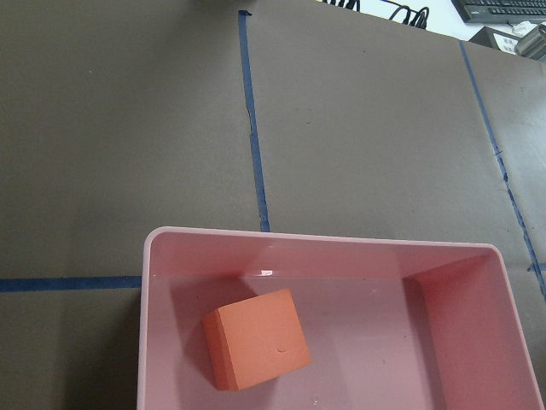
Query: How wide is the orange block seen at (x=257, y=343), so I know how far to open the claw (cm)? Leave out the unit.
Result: 8.1
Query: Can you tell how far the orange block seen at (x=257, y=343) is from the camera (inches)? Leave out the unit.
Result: 11.8
